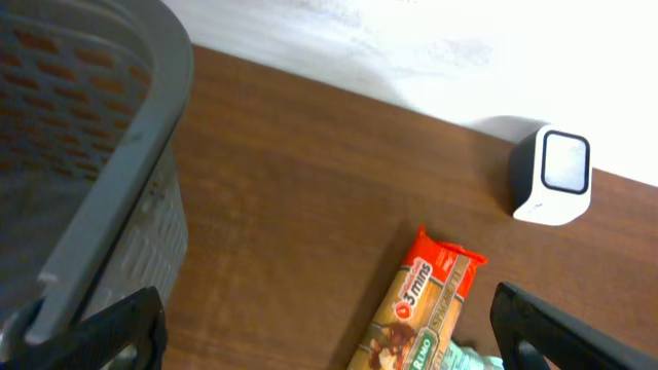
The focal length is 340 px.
- remaining end effector advance to the grey perforated basket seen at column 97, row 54?
- 164 mm
- Shift needed to aim at the grey perforated basket, excluding any forward motion?
- 155 mm to the left, then 54 mm up
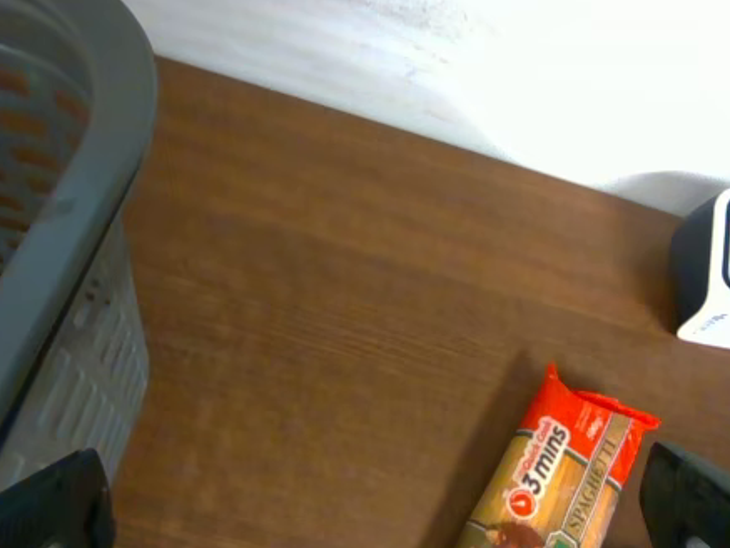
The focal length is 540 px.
- remaining end effector advance to the grey perforated basket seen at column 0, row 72?
- 164 mm
- Shift needed to aim at the grey perforated basket, excluding any forward motion?
- 155 mm to the left, then 54 mm up
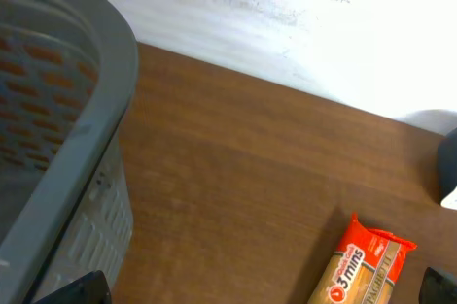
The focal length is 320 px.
- remaining end effector advance to the grey perforated basket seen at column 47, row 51?
- 164 mm
- Shift needed to aim at the grey perforated basket, excluding any forward motion?
- 154 mm to the left, then 54 mm up
